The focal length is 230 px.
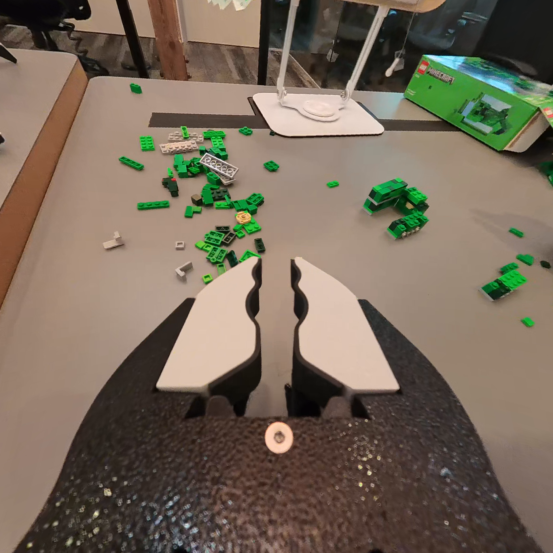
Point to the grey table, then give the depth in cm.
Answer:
[75,314], 18.1 cm

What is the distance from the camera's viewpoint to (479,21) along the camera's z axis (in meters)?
2.33

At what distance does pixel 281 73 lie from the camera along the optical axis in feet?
1.30

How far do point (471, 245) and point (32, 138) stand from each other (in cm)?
51.7

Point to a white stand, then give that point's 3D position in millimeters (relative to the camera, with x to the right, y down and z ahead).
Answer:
(317, 118), at (74, -286, 419)

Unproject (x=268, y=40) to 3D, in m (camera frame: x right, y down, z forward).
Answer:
(-0.041, -1.208, 1.188)

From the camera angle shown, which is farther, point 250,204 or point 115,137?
point 115,137

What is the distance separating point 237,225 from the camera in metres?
0.25

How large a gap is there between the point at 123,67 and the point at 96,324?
2982mm

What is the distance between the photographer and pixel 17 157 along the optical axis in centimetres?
22.8

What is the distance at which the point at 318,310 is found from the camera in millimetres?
89

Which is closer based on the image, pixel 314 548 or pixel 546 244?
pixel 314 548

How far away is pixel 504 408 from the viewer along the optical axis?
0.18 meters

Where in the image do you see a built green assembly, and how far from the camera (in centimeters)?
(396,203), 31.1 centimeters

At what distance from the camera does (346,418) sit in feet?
0.17

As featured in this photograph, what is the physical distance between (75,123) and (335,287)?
1.439 feet

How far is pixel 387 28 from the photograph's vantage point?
2547mm

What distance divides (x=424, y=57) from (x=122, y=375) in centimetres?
76.0

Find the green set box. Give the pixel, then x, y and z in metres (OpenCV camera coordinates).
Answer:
(478, 101), at (0.394, -0.340, 0.452)

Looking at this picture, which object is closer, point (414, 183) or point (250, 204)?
point (250, 204)

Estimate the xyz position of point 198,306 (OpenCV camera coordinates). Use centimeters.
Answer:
(-3.0, 1.2, 9.0)
